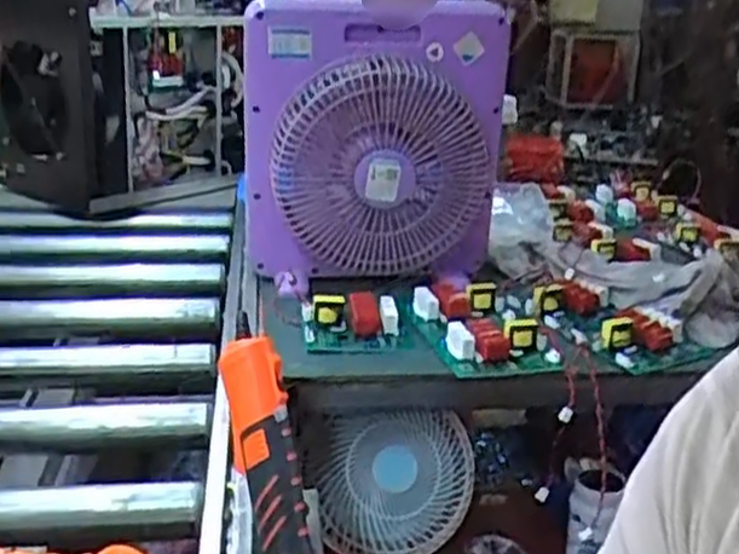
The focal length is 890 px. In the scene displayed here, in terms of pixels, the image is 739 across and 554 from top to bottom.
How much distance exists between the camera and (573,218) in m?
1.388

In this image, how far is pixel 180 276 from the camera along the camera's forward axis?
1.262m

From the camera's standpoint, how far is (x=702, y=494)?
25.3cm

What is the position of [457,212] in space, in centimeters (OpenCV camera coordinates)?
(10.7, -7.9, 107.6)

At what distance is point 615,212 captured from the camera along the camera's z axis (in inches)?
56.91

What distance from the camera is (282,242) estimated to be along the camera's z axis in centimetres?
106.8

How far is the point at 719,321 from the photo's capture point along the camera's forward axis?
1.008m

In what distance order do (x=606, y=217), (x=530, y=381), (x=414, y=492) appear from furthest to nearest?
(x=606, y=217), (x=414, y=492), (x=530, y=381)

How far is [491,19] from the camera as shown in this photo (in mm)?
1073

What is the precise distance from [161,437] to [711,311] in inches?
24.53

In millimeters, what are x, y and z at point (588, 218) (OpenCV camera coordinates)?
(345, -92, 1396)

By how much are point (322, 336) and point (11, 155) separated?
73.9 cm

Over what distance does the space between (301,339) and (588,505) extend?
470mm

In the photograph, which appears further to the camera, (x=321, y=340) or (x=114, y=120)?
(x=114, y=120)

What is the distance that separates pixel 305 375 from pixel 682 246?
0.687m

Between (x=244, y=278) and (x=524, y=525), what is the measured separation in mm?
560

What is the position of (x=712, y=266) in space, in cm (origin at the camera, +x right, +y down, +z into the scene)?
(40.6, -1.2, 104.7)

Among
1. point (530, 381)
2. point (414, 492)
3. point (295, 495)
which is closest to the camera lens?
point (295, 495)

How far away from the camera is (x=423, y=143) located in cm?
105.7

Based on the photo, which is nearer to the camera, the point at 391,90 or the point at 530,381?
the point at 530,381

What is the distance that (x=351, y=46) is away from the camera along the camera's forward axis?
1.022 meters

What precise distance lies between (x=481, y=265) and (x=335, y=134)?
0.299m

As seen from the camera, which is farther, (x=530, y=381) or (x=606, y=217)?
(x=606, y=217)
